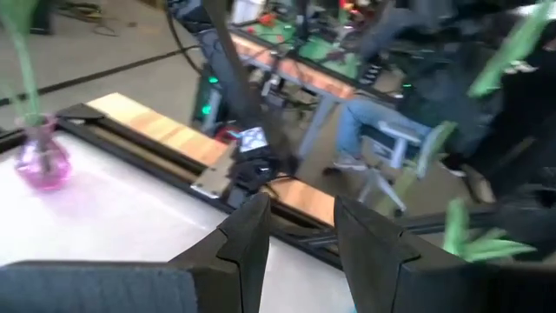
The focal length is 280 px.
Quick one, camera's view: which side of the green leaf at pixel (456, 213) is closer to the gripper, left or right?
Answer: left
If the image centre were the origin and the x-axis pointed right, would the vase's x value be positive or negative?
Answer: negative
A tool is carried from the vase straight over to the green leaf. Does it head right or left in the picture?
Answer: right
